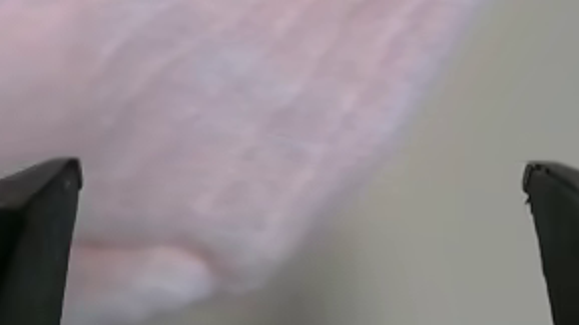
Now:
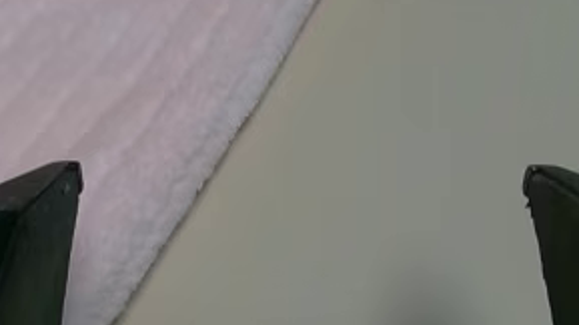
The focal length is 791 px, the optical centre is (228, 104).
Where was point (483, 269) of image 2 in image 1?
out of view
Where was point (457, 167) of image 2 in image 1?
out of view
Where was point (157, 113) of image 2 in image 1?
out of view
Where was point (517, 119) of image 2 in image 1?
out of view
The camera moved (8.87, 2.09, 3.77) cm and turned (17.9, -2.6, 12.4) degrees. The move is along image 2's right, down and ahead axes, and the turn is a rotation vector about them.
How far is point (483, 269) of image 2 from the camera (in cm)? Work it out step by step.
Match in image 1: out of view, so can't triangulate
Estimated depth ≈ 17.1 cm
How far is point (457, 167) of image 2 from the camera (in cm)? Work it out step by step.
Match in image 1: out of view, so can't triangulate
Estimated depth ≈ 19.0 cm
